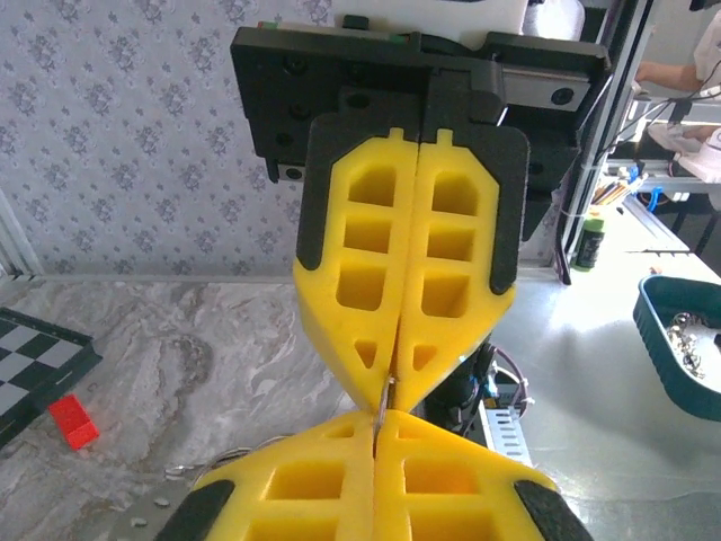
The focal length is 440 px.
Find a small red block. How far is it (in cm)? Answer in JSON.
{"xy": [74, 419], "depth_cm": 52.2}
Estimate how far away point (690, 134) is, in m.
1.188
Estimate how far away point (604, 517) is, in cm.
46.8
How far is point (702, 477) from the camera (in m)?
0.502
